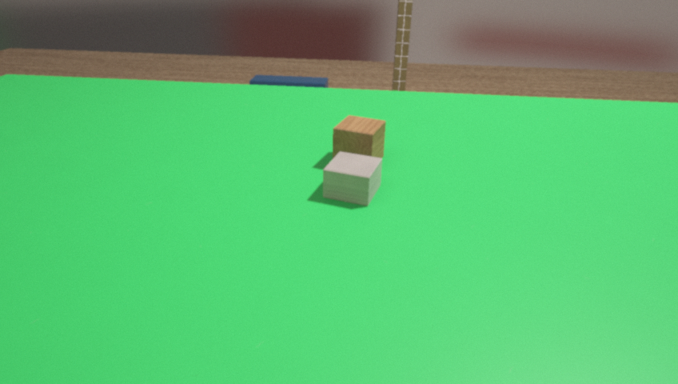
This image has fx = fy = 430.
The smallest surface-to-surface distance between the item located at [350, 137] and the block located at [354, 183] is 2.5 centimetres.
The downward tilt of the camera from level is 29°.
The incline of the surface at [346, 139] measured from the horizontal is 90°.
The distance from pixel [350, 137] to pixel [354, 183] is 7.9 centimetres.
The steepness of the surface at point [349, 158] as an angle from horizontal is 0°.
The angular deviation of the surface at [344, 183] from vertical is 0°.
